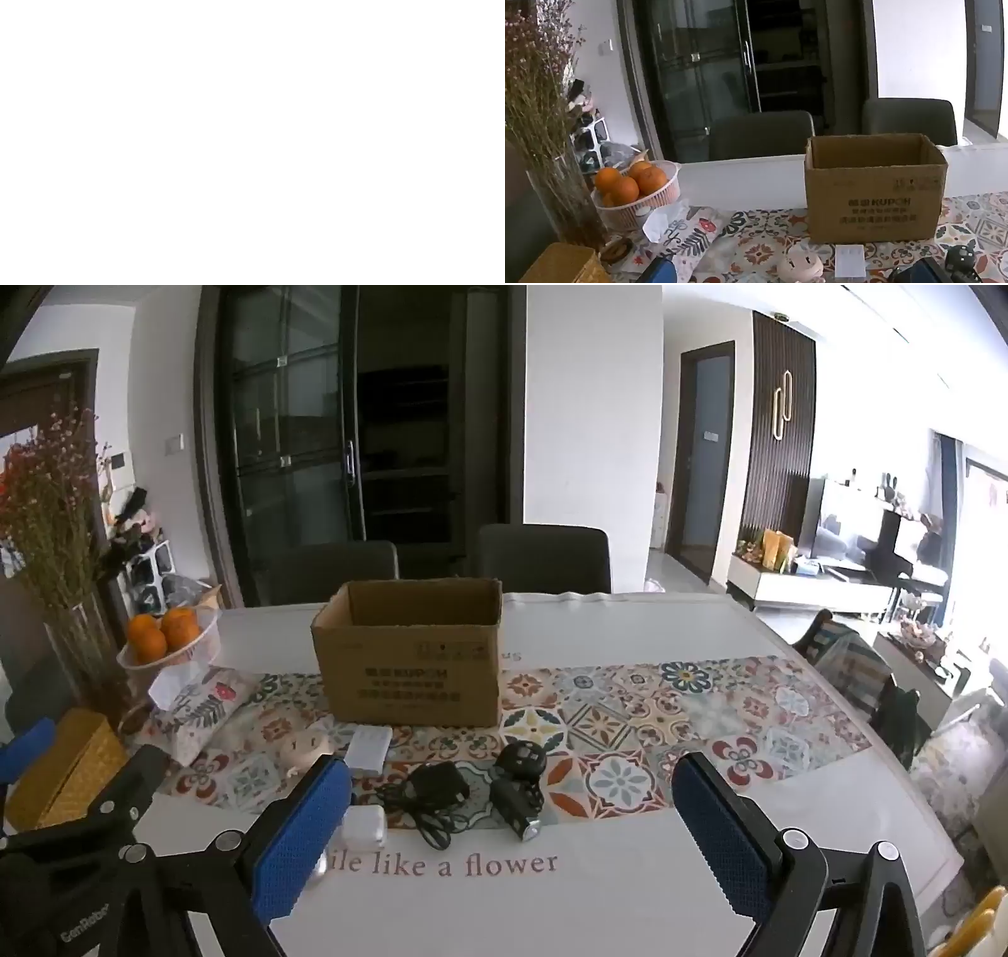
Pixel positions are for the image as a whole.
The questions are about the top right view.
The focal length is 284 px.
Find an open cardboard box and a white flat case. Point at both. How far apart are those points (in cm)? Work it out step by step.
Open cardboard box: pixel (874, 188), depth ~ 43.3 cm
White flat case: pixel (848, 263), depth ~ 43.5 cm
Difference in the image plane ~ 12.6 cm
Depth difference = 43.5 - 43.3 = 0.2 cm
Distance = sqrt(difference in the image plane**2 + depth difference**2) = sqrt(12.6**2 + 0.2**2) = 12.6 cm
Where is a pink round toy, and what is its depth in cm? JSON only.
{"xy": [800, 267], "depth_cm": 41.3}
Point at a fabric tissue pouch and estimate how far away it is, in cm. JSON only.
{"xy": [686, 234], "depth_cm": 47.2}
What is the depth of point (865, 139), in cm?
54.5
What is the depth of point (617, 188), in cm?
55.4
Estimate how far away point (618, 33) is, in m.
1.43
